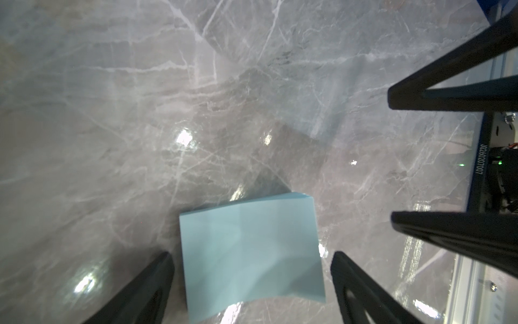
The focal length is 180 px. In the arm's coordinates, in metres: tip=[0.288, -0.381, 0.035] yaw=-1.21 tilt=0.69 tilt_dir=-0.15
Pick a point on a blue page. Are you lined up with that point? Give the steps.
Blue page: at (247, 238)
Where the gripper would land if it went straight down: (247, 255)
Offset right in the picture ≈ 0.000 m
Offset up in the picture ≈ 0.009 m
Picture right, in the arm's axes = (cos(yaw), sin(yaw)) = (cos(-1.21), sin(-1.21)) = (0.353, -0.936)
Picture up, in the arm's axes = (-sin(yaw), cos(yaw)) = (0.936, 0.353)
Move = offset right × picture right + offset up × picture up = 0.000 × (0.353, -0.936) + 0.009 × (0.936, 0.353) = (0.008, 0.003) m
Goal = tip + move = (0.288, -0.381) + (0.008, 0.003) = (0.296, -0.378) m
Length of the move = √(0.008² + 0.003²) = 0.009 m
Lined up (within 0.02 m)? 0.009 < 0.02, so yes
